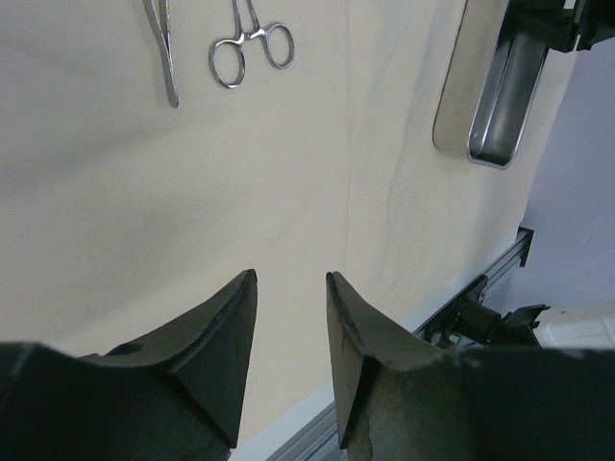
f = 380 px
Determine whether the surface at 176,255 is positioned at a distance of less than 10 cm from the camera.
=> no
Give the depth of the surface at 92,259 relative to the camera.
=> 21.3 cm
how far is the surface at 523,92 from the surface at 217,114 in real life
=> 42.3 cm
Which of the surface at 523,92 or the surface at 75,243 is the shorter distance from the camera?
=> the surface at 75,243
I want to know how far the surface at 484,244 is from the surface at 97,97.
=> 62.5 cm
